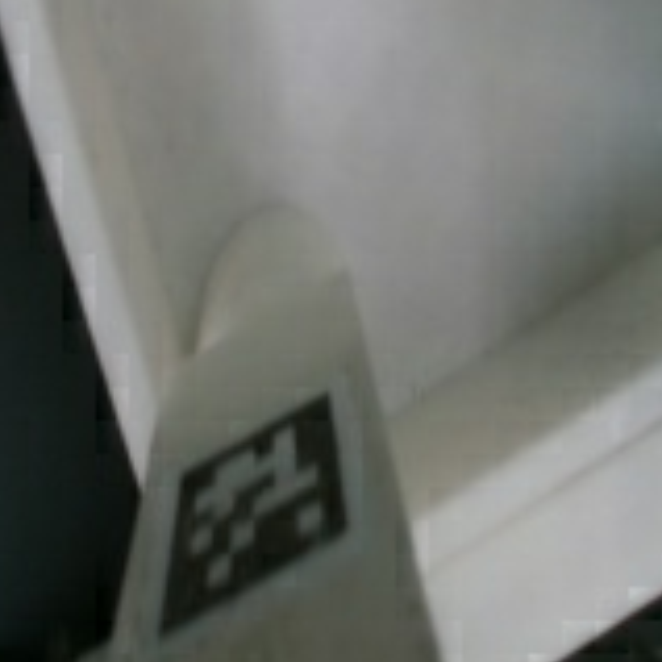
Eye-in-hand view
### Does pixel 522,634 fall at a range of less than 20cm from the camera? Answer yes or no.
Yes.

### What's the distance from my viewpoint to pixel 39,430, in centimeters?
Roughly 14.0cm from the viewpoint.

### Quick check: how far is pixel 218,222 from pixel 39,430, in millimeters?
48mm or so.

